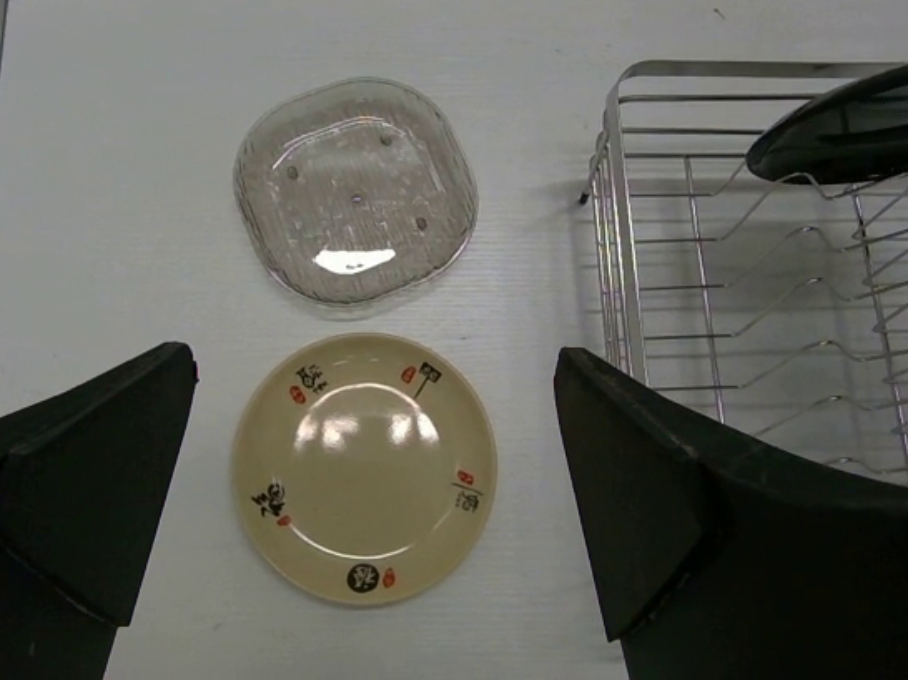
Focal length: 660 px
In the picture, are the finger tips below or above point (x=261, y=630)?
Above.
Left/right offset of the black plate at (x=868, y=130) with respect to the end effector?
22.8 cm to the right.
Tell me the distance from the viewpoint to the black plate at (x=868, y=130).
30.4 cm.
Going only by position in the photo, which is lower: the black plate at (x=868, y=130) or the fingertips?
The fingertips.
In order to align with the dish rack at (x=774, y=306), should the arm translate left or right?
Right.
